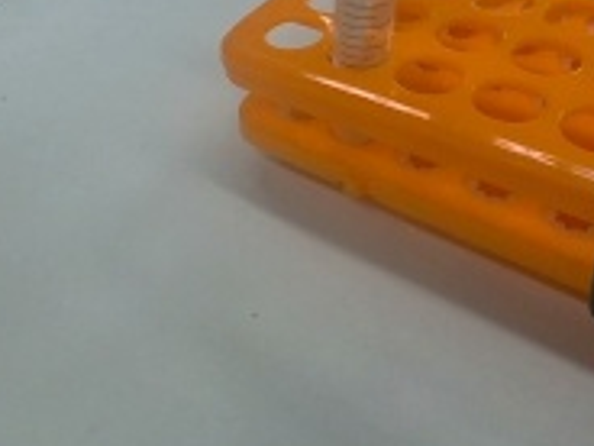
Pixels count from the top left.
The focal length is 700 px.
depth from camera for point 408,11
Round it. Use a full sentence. Point 408,11 lies at roughly 22 cm from the camera.
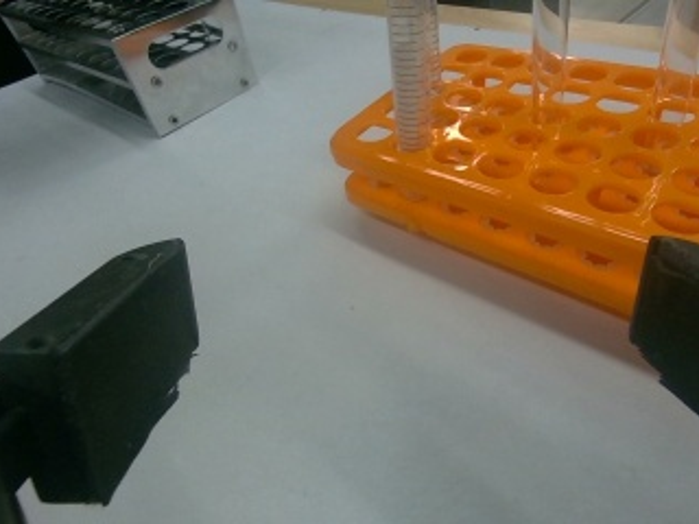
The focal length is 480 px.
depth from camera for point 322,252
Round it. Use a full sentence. Point 322,252 lies at roughly 25 cm from the camera.
